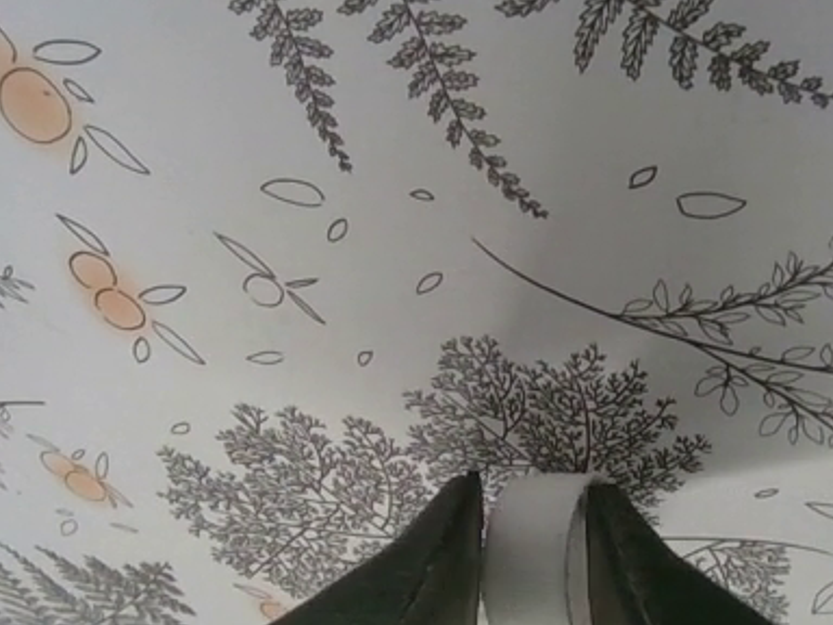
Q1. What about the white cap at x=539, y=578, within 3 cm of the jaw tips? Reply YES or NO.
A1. YES

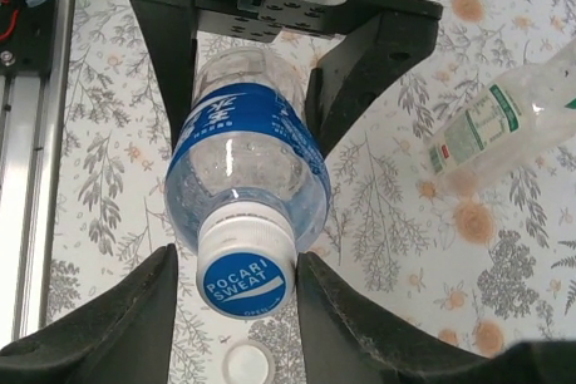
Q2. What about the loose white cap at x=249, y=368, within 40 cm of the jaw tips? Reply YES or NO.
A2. YES

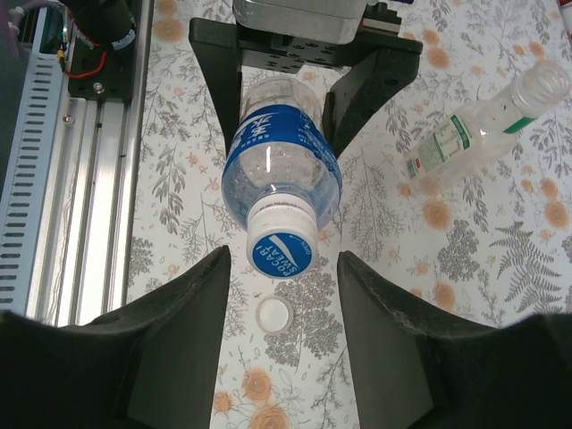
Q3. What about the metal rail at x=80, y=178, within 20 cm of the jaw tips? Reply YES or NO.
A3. NO

